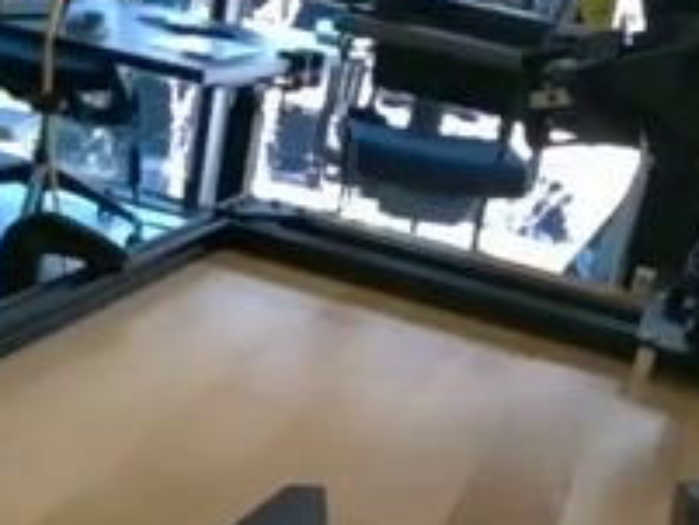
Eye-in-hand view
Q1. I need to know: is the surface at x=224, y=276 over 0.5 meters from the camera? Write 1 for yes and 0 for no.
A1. 1

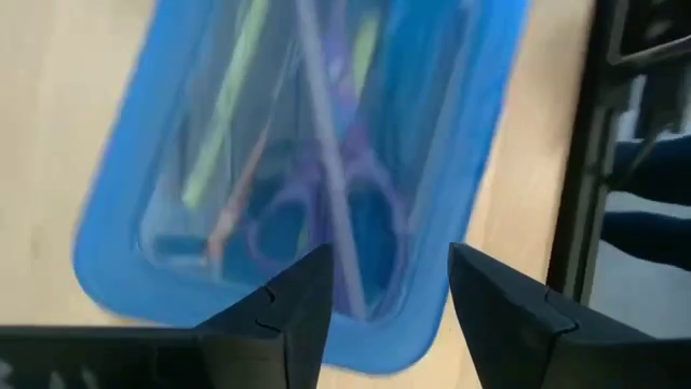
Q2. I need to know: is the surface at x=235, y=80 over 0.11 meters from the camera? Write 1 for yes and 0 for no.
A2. 1

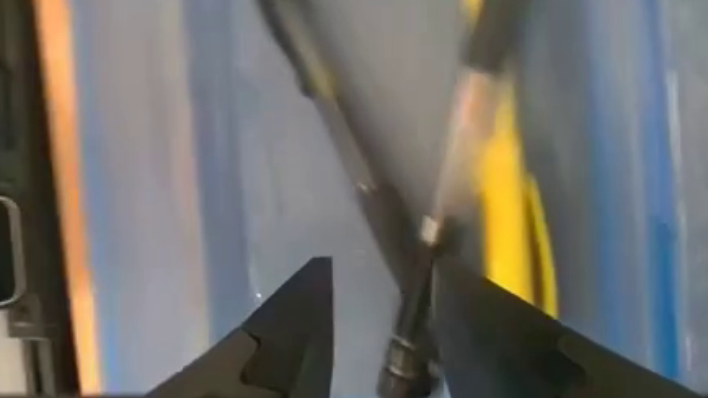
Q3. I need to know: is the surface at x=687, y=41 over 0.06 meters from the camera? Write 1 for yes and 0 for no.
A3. 1

